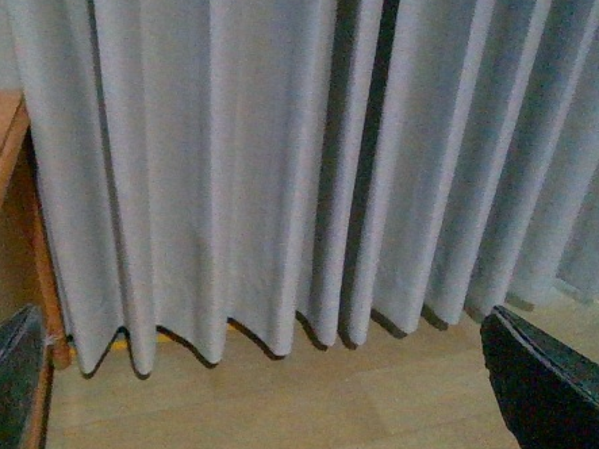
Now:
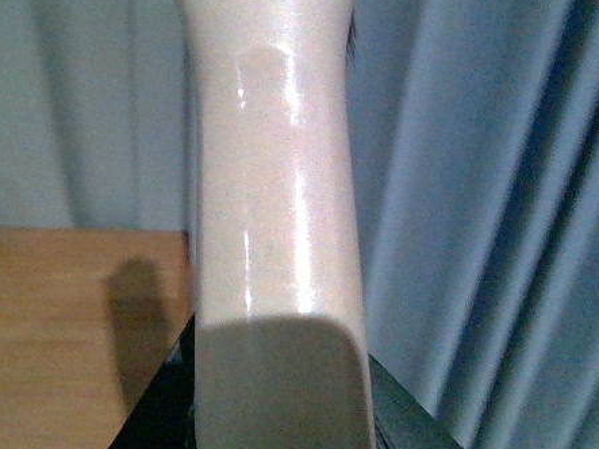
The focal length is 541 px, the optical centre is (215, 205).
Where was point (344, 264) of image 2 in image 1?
moved
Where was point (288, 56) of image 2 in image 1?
out of view
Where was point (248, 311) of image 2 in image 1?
moved
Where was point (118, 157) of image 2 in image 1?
out of view
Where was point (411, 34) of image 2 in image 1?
out of view
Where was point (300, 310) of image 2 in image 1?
moved
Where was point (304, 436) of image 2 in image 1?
moved
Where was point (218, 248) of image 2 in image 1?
moved
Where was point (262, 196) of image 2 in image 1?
out of view
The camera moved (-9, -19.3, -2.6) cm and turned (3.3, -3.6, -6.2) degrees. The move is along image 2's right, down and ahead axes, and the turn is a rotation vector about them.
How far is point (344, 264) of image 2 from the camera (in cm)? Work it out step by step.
In image 1: it moved, so can't triangulate
Depth by eye: about 7.4 cm
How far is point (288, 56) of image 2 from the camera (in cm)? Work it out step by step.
In image 1: out of view, so can't triangulate
Depth by eye: about 7.9 cm
